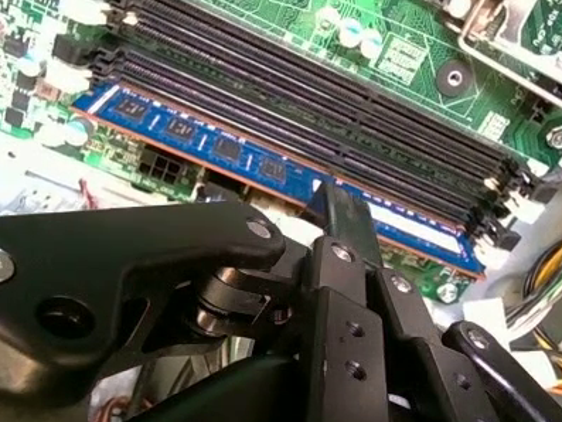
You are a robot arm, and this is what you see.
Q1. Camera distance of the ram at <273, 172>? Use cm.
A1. The ram at <273, 172> sits about 17.3 centimetres away.

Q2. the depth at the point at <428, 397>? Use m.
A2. It's about 0.089 metres away.

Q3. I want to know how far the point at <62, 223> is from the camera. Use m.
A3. It's 0.086 metres away.

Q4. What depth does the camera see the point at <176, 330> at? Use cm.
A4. 10.6 centimetres from the camera.

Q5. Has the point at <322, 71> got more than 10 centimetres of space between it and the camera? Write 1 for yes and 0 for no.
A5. 1

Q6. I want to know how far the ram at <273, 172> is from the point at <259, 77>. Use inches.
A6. That's roughly 1.2 inches.

